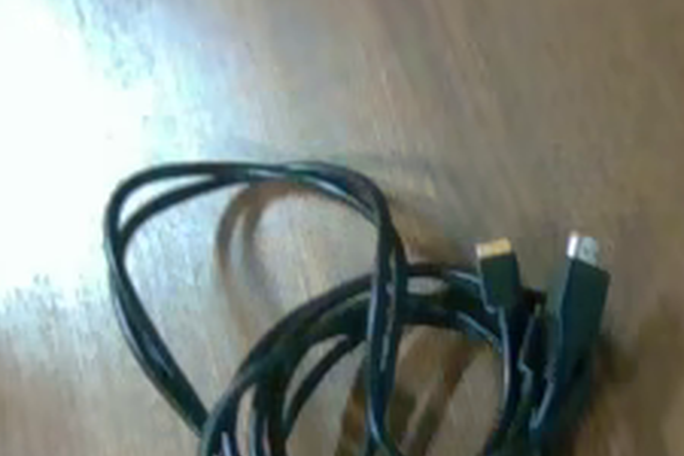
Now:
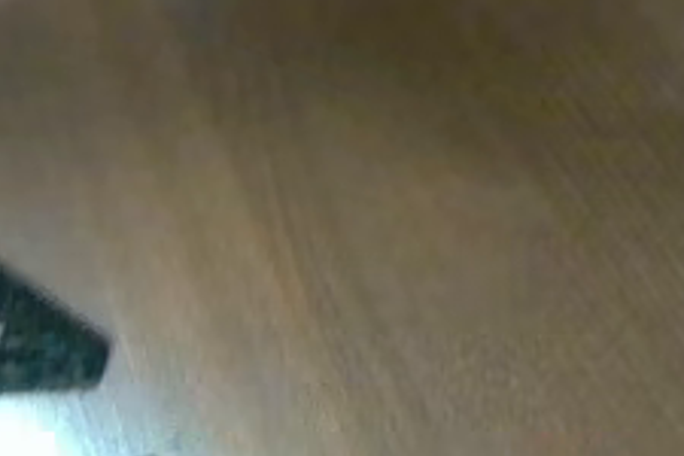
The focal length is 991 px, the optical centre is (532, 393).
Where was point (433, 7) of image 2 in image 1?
out of view
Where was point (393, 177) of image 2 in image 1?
out of view
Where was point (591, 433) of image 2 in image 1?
out of view
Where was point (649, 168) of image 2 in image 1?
out of view
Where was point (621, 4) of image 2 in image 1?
out of view
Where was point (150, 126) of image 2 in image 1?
out of view
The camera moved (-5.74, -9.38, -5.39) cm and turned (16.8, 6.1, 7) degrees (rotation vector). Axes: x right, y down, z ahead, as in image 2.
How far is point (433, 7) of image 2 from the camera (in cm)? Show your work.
Same point in image 1: out of view, so can't triangulate
Depth by eye ≈ 66.2 cm
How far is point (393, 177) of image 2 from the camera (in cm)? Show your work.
Same point in image 1: out of view, so can't triangulate
Depth by eye ≈ 59.8 cm
